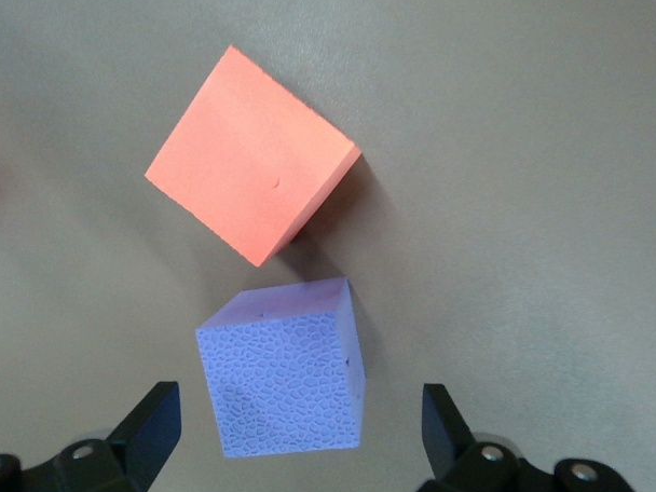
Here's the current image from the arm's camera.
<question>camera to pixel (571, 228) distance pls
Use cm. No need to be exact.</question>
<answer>around 21 cm</answer>
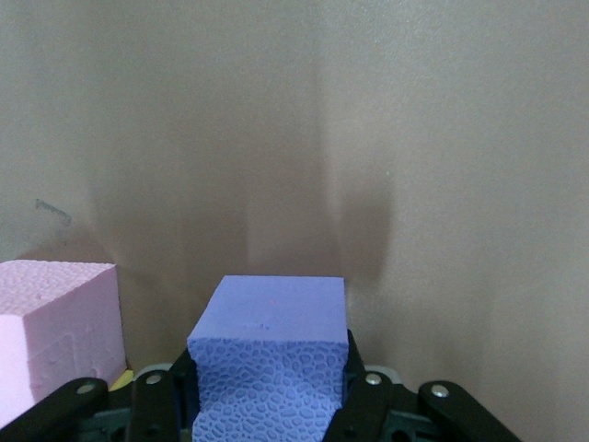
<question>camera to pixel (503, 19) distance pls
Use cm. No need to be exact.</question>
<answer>around 15 cm</answer>
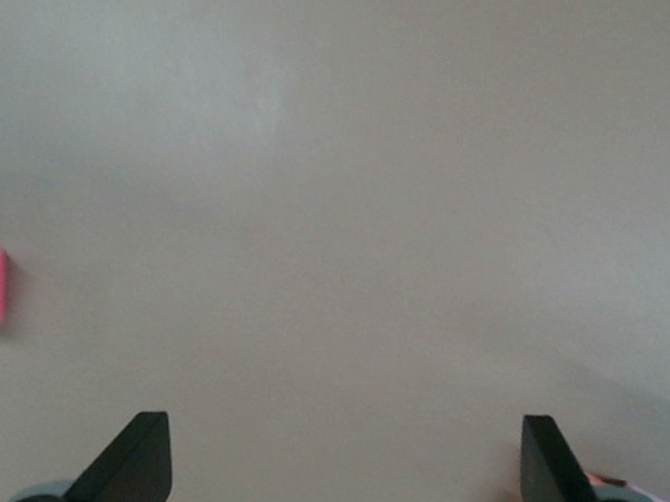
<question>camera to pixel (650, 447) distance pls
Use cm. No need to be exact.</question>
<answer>around 48 cm</answer>
